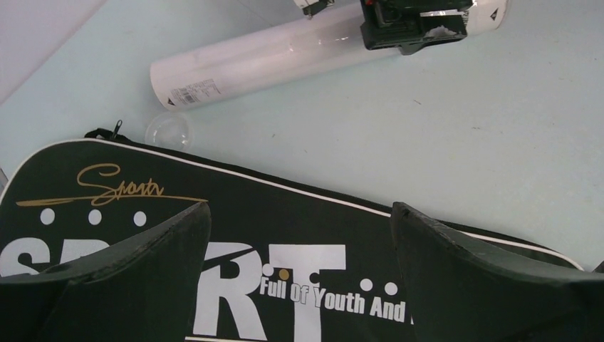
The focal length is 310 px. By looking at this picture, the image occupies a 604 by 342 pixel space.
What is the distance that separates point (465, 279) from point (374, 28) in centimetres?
21.4

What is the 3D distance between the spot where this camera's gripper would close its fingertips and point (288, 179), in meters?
0.199

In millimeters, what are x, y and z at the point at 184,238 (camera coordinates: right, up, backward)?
(-45, -25, -115)

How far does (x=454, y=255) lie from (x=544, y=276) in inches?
1.10

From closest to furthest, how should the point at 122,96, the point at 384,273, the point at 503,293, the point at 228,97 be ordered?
the point at 503,293 → the point at 384,273 → the point at 228,97 → the point at 122,96

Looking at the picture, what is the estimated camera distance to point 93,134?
411 millimetres

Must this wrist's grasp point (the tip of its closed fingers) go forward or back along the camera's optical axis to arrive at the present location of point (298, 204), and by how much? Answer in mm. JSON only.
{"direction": "forward", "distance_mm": 183}

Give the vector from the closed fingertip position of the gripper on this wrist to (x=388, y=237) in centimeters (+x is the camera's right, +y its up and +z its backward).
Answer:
(8.7, -4.8, -15.9)

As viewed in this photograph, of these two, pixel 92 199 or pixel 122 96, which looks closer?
pixel 92 199

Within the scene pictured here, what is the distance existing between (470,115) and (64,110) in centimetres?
55.9

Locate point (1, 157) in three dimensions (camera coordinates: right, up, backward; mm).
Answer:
(-458, 23, -461)

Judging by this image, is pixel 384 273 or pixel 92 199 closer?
pixel 384 273

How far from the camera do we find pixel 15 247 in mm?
402

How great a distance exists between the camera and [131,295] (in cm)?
8.0

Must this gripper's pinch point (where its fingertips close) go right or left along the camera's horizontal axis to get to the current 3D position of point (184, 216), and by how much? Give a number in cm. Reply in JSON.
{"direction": "left", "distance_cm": 4.6}

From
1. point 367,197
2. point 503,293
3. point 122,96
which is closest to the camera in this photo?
point 503,293

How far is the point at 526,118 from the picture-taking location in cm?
32.9

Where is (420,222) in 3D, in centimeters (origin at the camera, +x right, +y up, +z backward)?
(4.3, -1.9, -11.2)

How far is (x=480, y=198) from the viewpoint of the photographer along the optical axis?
1.059 feet

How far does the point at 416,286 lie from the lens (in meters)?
0.116

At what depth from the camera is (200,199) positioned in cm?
36.1

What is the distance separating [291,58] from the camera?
1.112ft

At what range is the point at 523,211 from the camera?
0.313 meters

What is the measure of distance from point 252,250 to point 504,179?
0.925 feet

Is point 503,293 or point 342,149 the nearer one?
point 503,293

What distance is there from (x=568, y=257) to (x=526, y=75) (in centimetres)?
19.5

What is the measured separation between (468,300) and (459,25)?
0.861 feet
